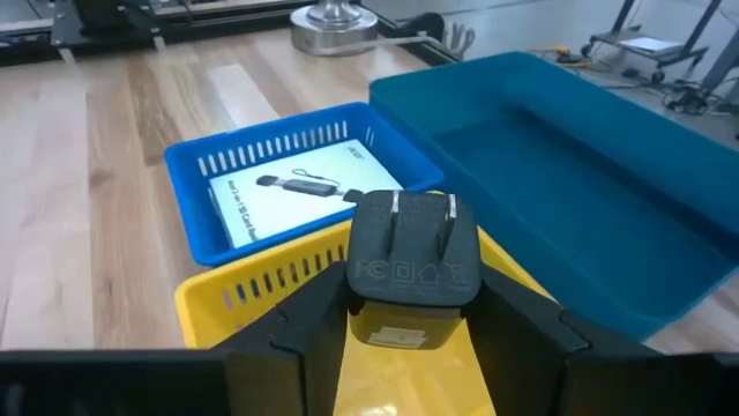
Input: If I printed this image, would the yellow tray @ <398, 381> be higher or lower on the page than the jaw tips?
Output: Lower.
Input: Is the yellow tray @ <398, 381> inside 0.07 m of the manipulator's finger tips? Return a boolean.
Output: False
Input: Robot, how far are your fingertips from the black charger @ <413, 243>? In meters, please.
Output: 0.019 m.
